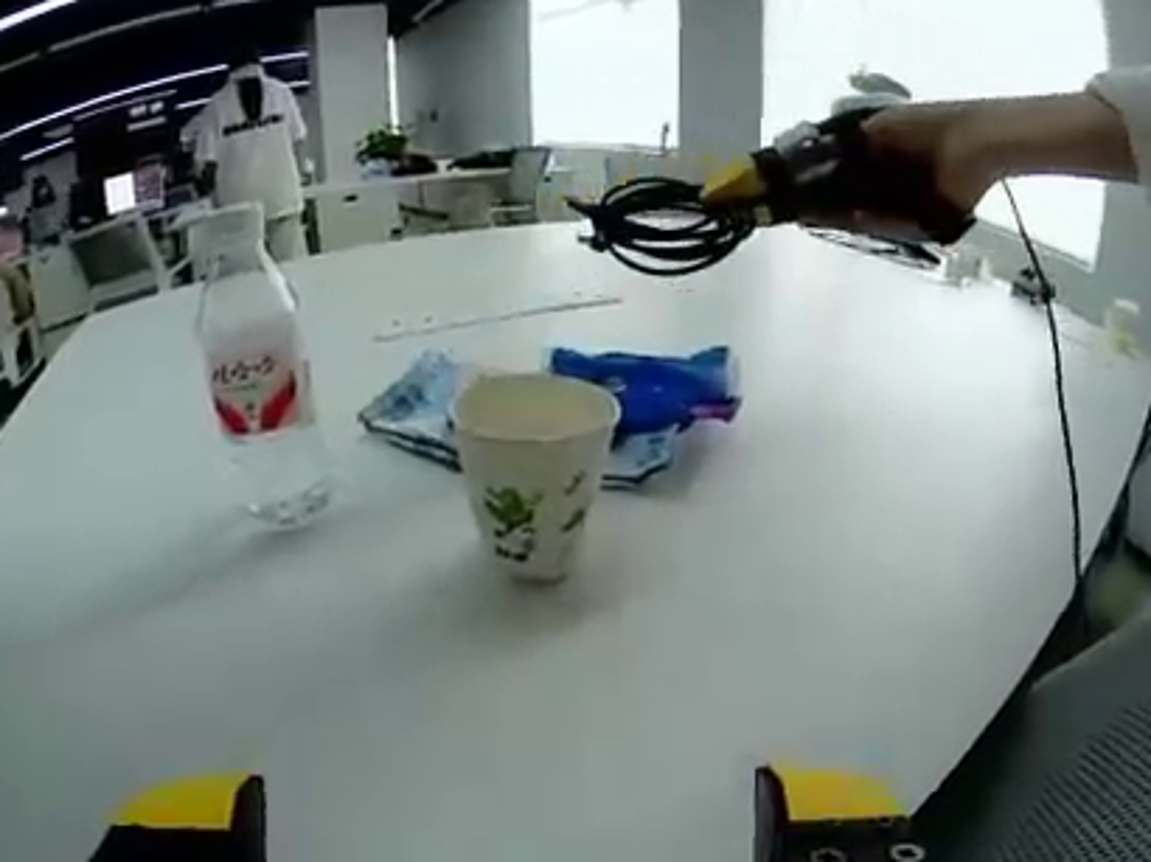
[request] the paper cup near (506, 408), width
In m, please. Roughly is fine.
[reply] 0.06
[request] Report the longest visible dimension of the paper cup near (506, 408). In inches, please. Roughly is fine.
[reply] 4
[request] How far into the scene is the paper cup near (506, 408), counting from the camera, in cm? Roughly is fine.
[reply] 28
